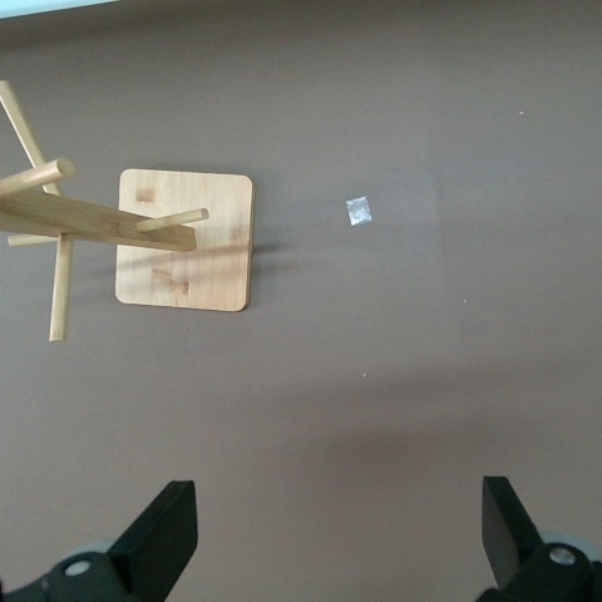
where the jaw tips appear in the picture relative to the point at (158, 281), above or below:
below
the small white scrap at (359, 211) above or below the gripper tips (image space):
above
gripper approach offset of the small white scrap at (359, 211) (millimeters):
420
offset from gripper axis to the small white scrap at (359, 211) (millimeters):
left: 6; up: 137
